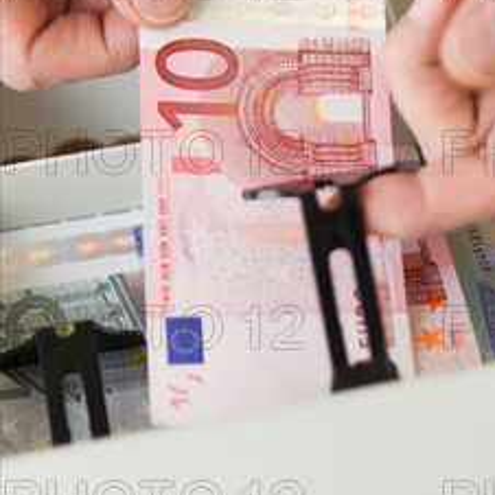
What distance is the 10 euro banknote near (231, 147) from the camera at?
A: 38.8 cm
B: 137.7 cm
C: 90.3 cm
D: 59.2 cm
D
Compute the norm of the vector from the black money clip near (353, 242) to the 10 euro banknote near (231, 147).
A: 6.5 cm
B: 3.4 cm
A
